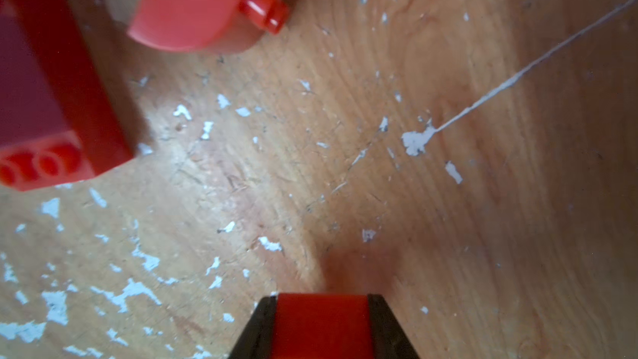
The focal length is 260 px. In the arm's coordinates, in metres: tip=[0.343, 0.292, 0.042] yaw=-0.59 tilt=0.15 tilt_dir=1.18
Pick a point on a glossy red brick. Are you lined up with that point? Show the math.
Glossy red brick: pixel (322, 329)
Where the gripper would land: (323, 309)
Gap right in the picture ≈ 0.000 m
Gap up in the picture ≈ 0.009 m, ignoring height (the point only appears below the landing spot because of the viewpoint)
Picture right, in the arm's axes = (cos(yaw), sin(yaw)) = (cos(-0.59), sin(-0.59)) = (0.831, -0.556)
Picture up, in the arm's axes = (-sin(yaw), cos(yaw)) = (0.556, 0.831)
Move = gap right × picture right + gap up × picture up = 0.000 × (0.831, -0.556) + 0.009 × (0.556, 0.831) = (0.005, 0.007) m
New position = tip + move = (0.343, 0.292) + (0.005, 0.007) = (0.348, 0.299) m
Length of the move = √(0.005² + 0.007²) = 0.009 m
Lined up (within 0.02 m)? 0.009 < 0.02, so yes
